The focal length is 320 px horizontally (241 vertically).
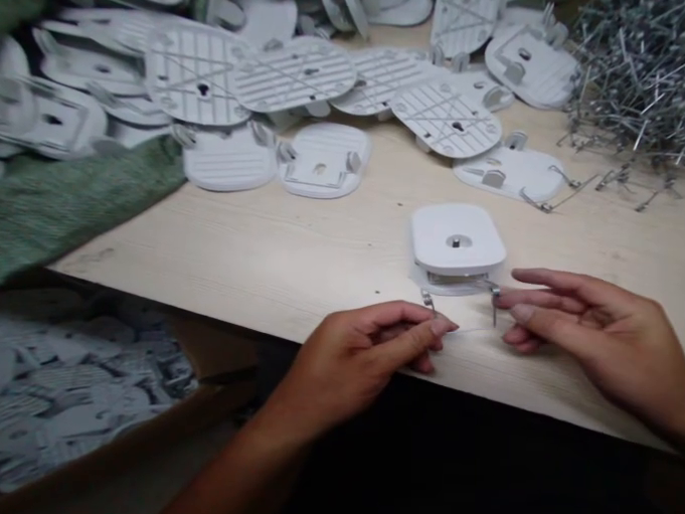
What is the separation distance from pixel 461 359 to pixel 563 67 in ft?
1.50

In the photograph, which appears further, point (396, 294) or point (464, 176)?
point (464, 176)

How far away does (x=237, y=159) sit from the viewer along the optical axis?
396 mm

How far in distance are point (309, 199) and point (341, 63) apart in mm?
188

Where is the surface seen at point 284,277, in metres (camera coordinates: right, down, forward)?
(-0.051, 0.027, 0.334)

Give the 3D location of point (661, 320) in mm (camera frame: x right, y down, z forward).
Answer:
(199, 53, 153)

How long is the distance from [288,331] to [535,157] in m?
0.35

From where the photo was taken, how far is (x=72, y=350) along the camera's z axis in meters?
0.82

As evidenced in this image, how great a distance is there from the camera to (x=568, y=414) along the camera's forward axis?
0.22m

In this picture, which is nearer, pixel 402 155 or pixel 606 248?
pixel 606 248

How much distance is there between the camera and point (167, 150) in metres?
0.40

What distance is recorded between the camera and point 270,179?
380 mm

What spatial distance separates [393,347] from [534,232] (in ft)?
0.73

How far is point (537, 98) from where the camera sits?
35.1 centimetres

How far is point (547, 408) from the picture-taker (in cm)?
22.9

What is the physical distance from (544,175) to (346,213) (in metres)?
0.22

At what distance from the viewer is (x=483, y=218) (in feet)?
0.93

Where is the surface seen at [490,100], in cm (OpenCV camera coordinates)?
(16.9, -24.0, 35.1)

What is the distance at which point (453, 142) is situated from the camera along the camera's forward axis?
0.33m

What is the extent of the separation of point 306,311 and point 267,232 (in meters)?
0.11

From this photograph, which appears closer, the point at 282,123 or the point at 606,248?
the point at 606,248
